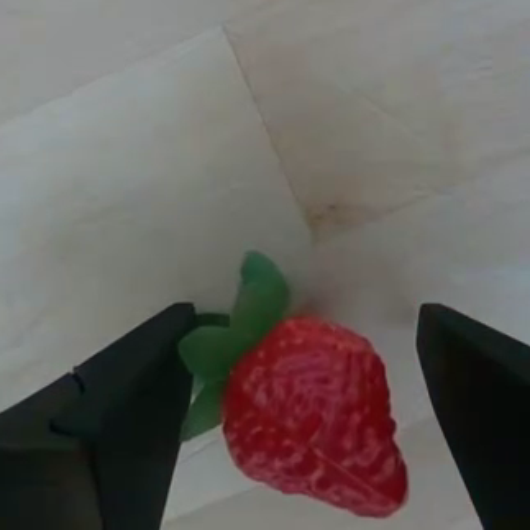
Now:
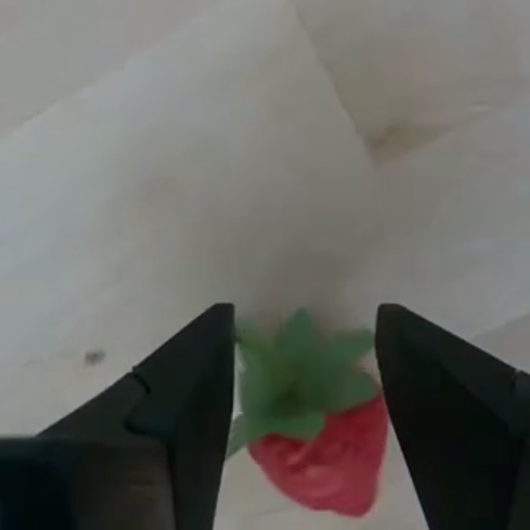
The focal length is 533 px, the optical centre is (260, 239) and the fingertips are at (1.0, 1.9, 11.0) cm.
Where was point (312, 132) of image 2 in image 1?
[248, 199]
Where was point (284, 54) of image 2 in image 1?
[226, 116]
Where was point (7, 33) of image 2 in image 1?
out of view
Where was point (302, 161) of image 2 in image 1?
[235, 230]
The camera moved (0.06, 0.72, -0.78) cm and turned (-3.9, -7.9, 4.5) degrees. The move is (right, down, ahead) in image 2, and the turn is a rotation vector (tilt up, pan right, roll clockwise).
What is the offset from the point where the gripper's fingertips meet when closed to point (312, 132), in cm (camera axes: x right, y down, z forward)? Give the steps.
Same point in image 1: (248, 199)
Lens distortion: small
With the camera's turn undone = (248, 199) rotated by (3.9, 7.9, -4.5) degrees = (317, 160)
Shift in y = 160 - 132 = 28 px
Pixels from centre = 160 - 239 = -79 px
Depth = (focal length · move down - pixels from centre · move ahead) / shift = (533 · 0.72 - (-79) · (-0.78)) / 28 = (383.76 - 61.62) / 28 = 322.14 / 28 = 11.5 cm
Right of the camera = (x - centre x) · depth / focal length = (312 - 260) · 11.5 / 533 = 1.1 cm
Down from the camera = (y - centre y) · depth / focal length = (132 - 239) · 11.5 / 533 = -2.3 cm
From the fingertips = (right, down, depth) - fingertips = (1.1, -2.3, 11.5) - (1.0, 1.9, 11.0) = (0.1, -4.2, 0.5) cm
Between the fingers? no
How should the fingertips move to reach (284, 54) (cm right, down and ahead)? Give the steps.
Same point in image 1: (226, 116)
Lens distortion: small
With the camera's turn undone = (226, 116) rotated by (3.9, 7.9, -4.5) degrees = (288, 77)
Shift in y = 77 - 54 = 23 px
Pixels from centre = 77 - 239 = -162 px
Depth = (focal length · move down - pixels from centre · move ahead) / shift = (533 · 0.72 - (-162) · (-0.78)) / 23 = (383.76 - 126.36) / 23 = 257.4 / 23 = 11.2 cm
Right of the camera = (x - centre x) · depth / focal length = (284 - 260) · 11.2 / 533 = 0.5 cm
Down from the camera = (y - centre y) · depth / focal length = (54 - 239) · 11.2 / 533 = -3.9 cm
From the fingertips = (right, down, depth) - fingertips = (0.5, -3.9, 11.2) - (1.0, 1.9, 11.0) = (-0.5, -5.8, 0.2) cm
Between the fingers? no
